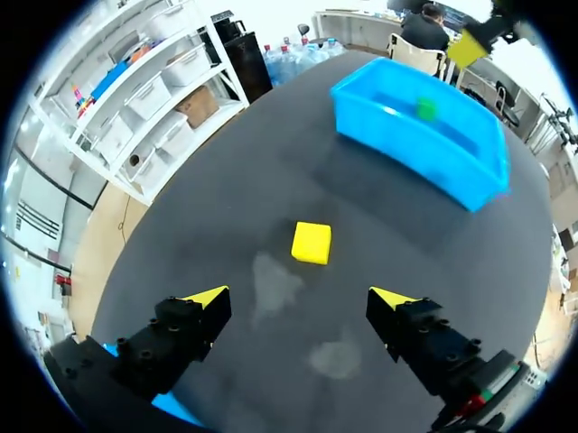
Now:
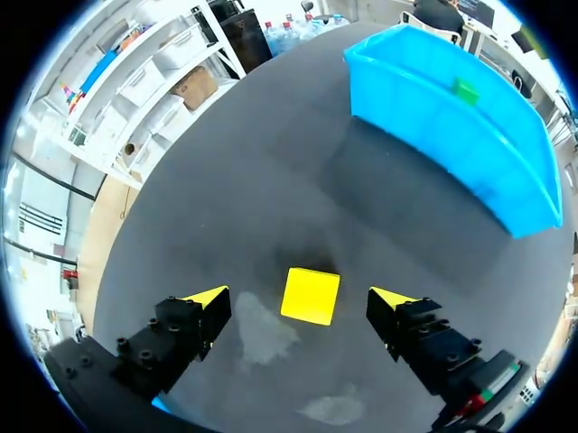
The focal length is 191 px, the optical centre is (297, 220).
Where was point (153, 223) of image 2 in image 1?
[181, 211]
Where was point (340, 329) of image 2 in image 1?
[334, 276]
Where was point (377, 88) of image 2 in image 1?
[353, 113]
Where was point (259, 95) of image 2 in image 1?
[269, 117]
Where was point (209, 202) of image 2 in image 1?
[234, 192]
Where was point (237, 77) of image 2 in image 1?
[236, 98]
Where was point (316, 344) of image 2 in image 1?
[317, 290]
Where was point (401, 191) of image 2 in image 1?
[372, 182]
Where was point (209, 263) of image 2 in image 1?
[233, 236]
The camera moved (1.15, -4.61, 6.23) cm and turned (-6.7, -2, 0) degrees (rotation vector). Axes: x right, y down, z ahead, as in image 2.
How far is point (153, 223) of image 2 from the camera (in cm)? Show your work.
In image 1: (181, 211)
Lens distortion: too large to triangulate
Depth by eye ~ 18.4 cm
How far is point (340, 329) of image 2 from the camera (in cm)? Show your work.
In image 1: (334, 276)
Lens distortion: too large to triangulate
Depth by eye ~ 12.1 cm
